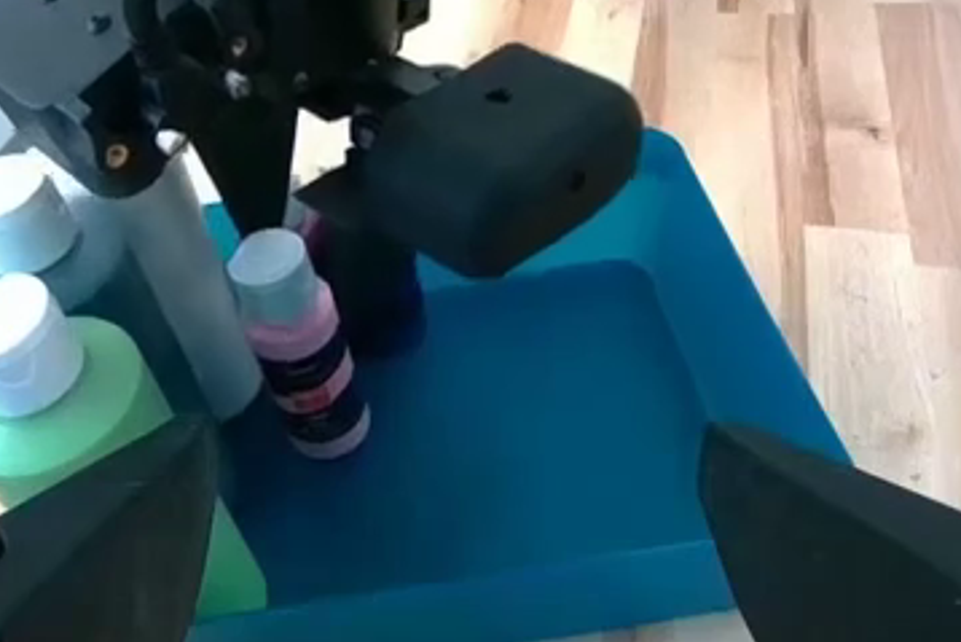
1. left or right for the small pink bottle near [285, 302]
Left.
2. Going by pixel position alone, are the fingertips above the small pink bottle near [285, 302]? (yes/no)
No.
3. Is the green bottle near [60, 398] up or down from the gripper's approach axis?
Down.
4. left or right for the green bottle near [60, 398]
Left.
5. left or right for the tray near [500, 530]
Right.
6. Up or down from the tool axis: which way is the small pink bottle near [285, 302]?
Down.
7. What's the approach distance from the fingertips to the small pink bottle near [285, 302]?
17.3 centimetres.
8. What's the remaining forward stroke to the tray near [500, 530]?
17.5 centimetres.
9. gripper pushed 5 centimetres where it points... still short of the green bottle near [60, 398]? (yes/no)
Yes.
